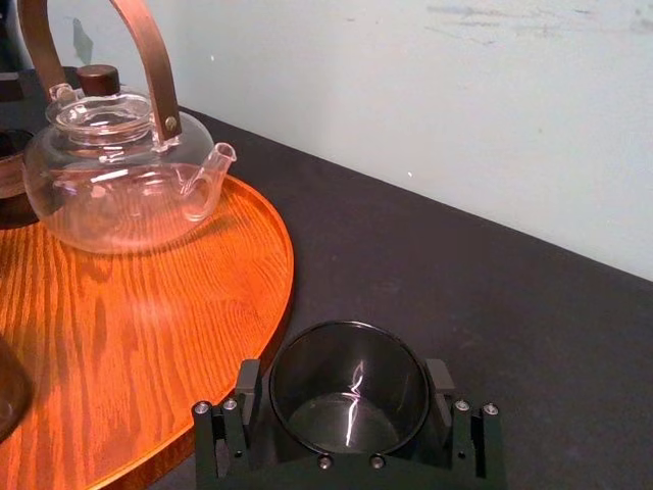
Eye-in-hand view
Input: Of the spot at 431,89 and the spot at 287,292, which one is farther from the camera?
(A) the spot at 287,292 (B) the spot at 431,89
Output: B
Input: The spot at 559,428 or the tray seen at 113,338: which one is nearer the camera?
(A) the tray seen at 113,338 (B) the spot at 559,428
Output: B
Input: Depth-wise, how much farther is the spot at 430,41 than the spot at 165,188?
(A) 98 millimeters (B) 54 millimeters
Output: B
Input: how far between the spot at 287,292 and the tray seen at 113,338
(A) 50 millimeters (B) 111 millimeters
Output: B
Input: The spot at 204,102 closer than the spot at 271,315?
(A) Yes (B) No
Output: B
